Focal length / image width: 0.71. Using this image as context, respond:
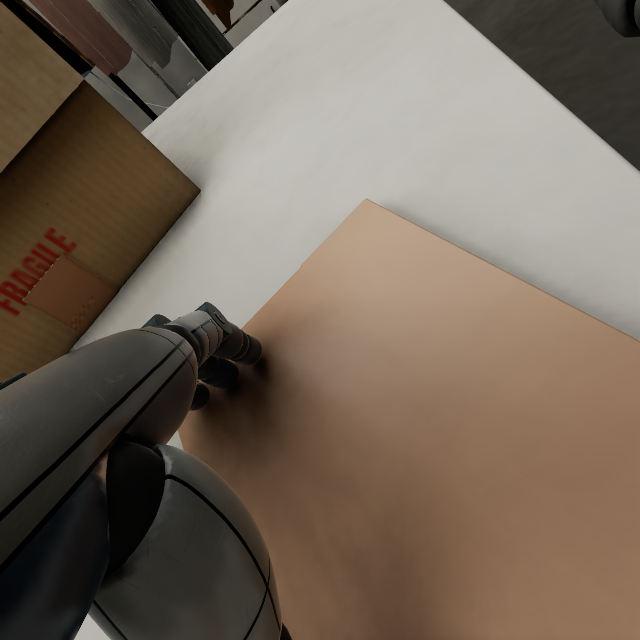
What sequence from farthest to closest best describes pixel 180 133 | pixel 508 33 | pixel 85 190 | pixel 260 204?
pixel 508 33 → pixel 180 133 → pixel 85 190 → pixel 260 204

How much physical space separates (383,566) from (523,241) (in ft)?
0.42

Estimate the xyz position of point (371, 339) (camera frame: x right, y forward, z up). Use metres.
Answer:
(0.020, 0.182, -0.008)

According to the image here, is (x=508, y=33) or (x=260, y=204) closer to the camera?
(x=260, y=204)

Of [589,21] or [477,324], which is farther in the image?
[589,21]

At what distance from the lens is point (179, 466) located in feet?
0.26

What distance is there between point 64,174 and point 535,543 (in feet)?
1.26

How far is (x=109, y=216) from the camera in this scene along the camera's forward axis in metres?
0.38

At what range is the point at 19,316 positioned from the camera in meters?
0.37

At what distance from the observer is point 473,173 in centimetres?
21.6

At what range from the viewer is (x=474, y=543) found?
12.1cm

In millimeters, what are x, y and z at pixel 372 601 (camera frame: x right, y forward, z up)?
(15, 129, -79)

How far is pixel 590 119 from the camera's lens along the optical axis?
4.416 feet

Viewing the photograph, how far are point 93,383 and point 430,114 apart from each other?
245 millimetres

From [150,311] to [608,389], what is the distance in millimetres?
303

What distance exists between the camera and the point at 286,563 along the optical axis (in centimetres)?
15.1

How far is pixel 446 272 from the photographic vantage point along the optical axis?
0.582 ft

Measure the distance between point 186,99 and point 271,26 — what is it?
0.511 ft

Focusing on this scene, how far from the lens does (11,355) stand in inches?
14.66

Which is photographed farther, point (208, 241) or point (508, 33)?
point (508, 33)

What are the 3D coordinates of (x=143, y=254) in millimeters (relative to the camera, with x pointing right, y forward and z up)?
(-156, 405, 58)

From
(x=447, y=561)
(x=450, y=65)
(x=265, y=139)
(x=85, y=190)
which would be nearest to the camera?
(x=447, y=561)

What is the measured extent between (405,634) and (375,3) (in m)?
0.47
